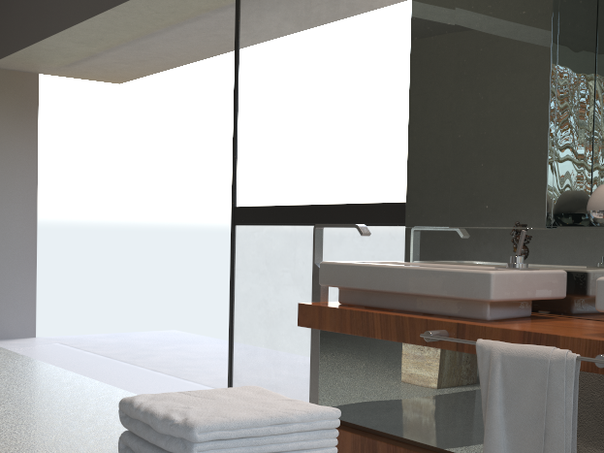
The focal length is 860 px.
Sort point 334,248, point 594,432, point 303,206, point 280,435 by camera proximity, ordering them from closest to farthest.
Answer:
point 280,435 < point 594,432 < point 303,206 < point 334,248

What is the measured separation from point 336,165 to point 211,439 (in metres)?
4.90

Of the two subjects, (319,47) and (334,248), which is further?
(319,47)

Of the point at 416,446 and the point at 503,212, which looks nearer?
the point at 416,446

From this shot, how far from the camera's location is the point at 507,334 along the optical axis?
92.0 inches

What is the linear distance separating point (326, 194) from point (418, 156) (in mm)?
3048

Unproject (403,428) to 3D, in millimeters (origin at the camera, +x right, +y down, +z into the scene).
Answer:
(315, 627, 2685)

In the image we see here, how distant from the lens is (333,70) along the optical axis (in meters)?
6.46

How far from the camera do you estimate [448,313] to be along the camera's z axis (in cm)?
264

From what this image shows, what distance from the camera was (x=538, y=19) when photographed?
9.30 ft

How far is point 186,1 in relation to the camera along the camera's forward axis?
510cm

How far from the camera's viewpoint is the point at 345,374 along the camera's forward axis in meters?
2.90

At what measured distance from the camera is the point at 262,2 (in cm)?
1039

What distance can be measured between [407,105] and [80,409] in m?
2.95

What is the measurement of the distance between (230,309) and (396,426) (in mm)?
1735

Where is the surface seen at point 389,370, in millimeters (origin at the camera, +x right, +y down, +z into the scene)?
(275, 455, 2742)

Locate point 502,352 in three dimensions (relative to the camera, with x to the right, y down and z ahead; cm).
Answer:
(51, 32, 224)

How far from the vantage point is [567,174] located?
2854 millimetres

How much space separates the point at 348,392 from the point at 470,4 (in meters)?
1.39

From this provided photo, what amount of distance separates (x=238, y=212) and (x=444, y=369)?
1925 millimetres

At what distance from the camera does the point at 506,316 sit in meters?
2.60

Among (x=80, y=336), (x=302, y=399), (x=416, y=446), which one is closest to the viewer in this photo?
(x=416, y=446)

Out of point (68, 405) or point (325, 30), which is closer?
point (68, 405)
